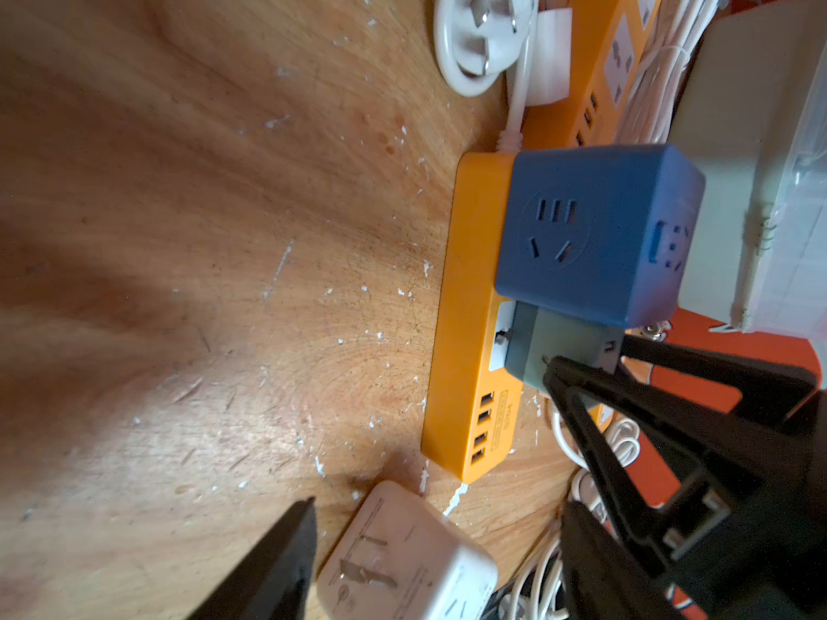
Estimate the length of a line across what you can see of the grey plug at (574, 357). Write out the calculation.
Actual span ≈ 4.8 cm
Edge pixels: (509, 341), (613, 368)
Span in the image = √((613 − 509)² + (368 − 341)²) = 107 px
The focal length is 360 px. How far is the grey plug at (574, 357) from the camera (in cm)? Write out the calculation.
Distance = focal length × actual span ÷ span in the image = 360 × 4.8 ÷ 107 = 16.1 cm
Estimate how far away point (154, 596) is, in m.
0.119
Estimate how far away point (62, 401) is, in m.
0.091
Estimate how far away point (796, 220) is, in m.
0.344
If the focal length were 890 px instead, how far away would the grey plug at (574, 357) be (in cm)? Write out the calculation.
Distance = focal length × actual span ÷ span in the image = 890 × 4.8 ÷ 107 = 39.9 cm
